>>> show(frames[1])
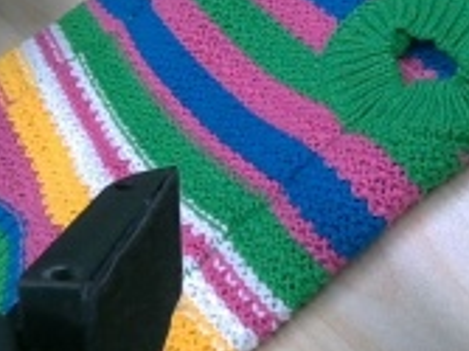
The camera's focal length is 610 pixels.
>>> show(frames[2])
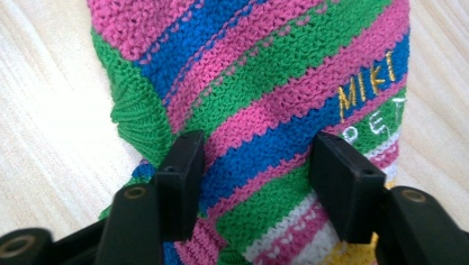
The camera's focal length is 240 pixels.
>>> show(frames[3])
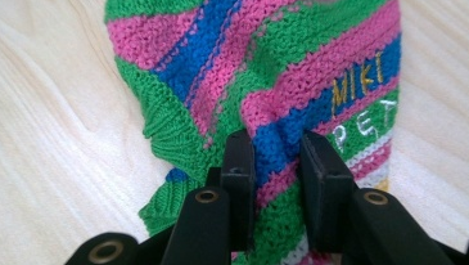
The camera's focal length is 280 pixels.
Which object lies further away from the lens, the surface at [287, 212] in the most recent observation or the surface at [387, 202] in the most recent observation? surface at [287, 212] in the most recent observation
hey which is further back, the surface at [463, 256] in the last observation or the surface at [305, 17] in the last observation surface at [305, 17] in the last observation
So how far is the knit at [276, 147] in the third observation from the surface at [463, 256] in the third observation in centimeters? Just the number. 5.4
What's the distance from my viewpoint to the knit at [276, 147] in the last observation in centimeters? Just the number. 9.3
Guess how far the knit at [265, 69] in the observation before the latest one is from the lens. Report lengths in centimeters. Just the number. 8.7
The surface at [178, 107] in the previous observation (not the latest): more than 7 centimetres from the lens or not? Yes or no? Yes.
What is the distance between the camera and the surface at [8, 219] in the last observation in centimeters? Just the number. 14.5
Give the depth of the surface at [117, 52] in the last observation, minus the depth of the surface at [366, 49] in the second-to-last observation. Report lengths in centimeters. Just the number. 4.6
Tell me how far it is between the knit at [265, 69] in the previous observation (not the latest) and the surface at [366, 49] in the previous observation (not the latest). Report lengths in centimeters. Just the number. 3.6
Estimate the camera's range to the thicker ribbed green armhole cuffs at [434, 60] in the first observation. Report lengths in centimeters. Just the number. 18.0
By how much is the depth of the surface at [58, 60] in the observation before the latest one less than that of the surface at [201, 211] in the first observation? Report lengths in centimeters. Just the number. 5.9
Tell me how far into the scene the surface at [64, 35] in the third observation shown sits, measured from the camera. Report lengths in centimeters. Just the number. 16.2
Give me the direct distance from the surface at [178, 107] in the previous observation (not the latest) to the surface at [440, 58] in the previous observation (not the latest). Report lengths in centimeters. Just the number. 13.6
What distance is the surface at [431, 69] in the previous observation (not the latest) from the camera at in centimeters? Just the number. 12.6
